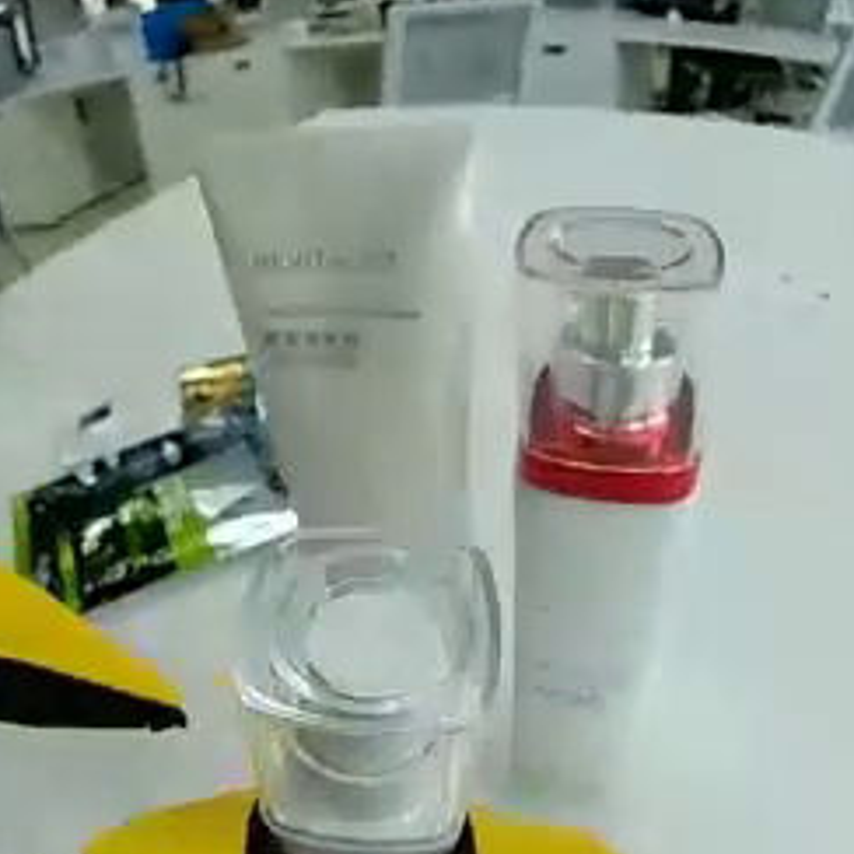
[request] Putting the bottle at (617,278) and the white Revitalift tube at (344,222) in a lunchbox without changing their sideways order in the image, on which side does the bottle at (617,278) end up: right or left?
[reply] Right.
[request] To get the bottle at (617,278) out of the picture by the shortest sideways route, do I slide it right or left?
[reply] Right.
